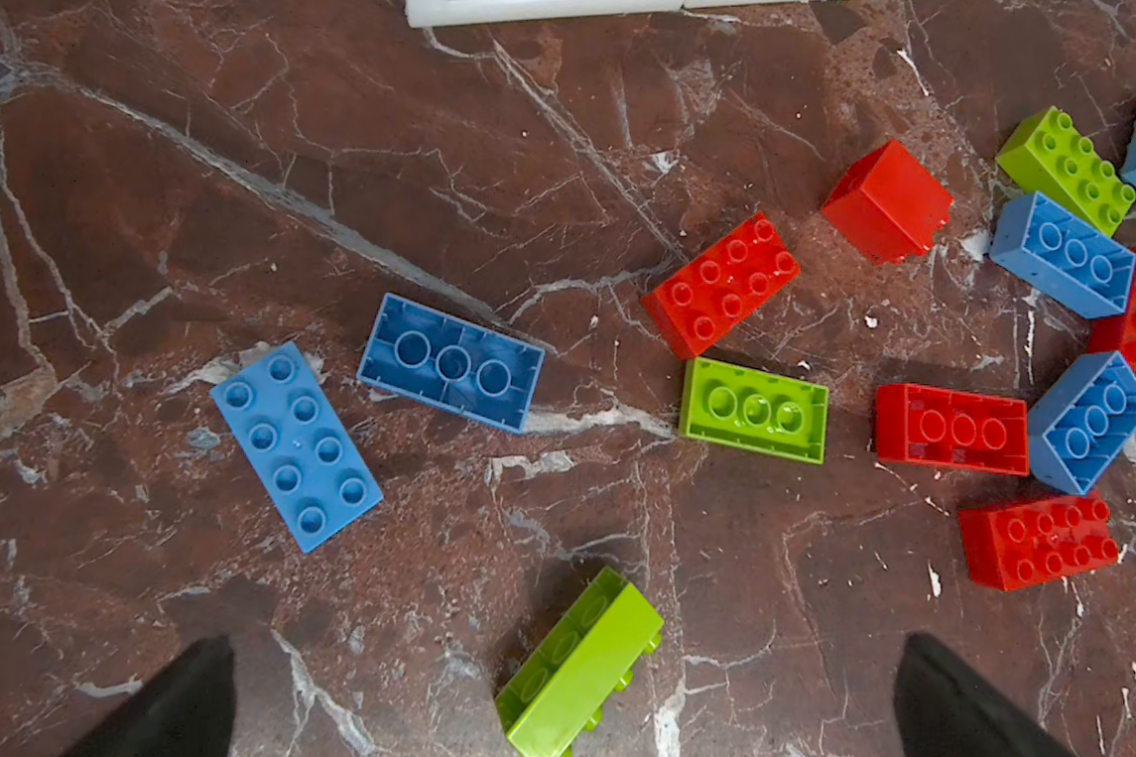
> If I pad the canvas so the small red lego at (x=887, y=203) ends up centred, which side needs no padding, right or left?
left
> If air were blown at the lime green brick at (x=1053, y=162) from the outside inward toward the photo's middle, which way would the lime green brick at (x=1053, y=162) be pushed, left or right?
left
